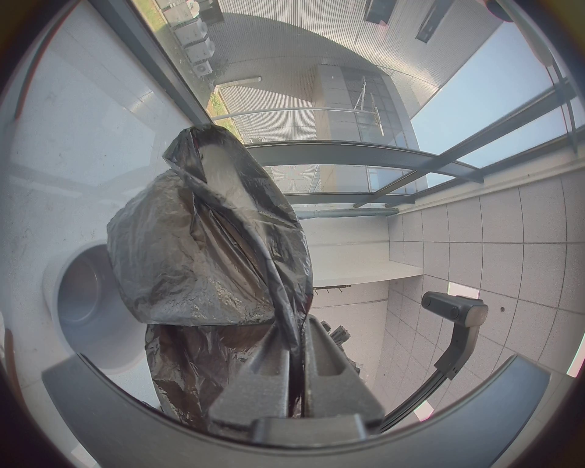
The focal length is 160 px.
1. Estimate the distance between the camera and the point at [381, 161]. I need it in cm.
111.7
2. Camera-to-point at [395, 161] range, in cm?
112.1
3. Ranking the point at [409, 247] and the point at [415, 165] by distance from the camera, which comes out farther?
point at [409, 247]
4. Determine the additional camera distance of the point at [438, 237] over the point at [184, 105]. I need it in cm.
147.2
